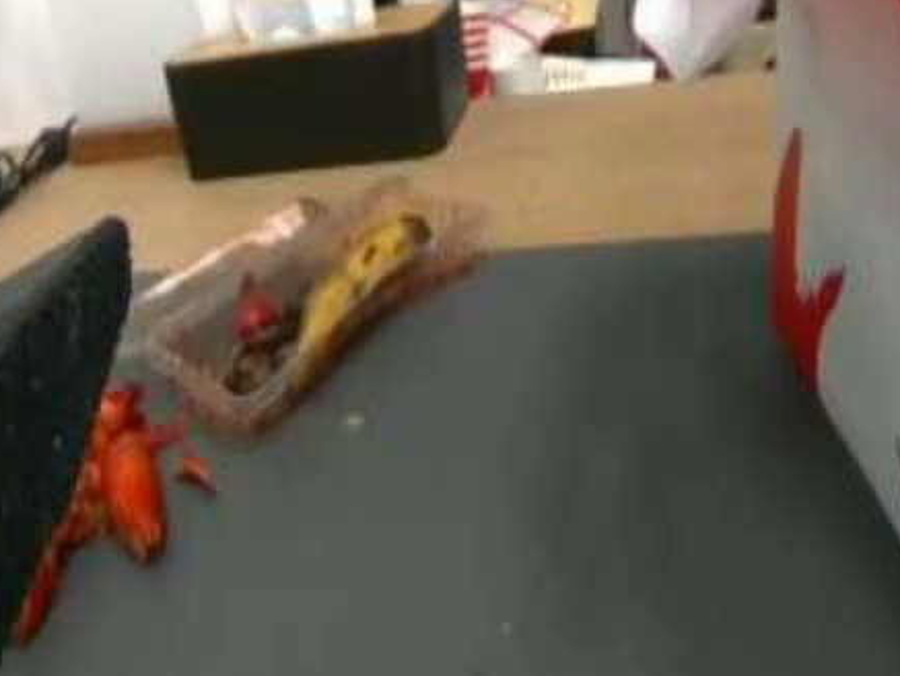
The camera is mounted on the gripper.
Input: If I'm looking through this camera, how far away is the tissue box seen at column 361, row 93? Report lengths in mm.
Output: 776 mm
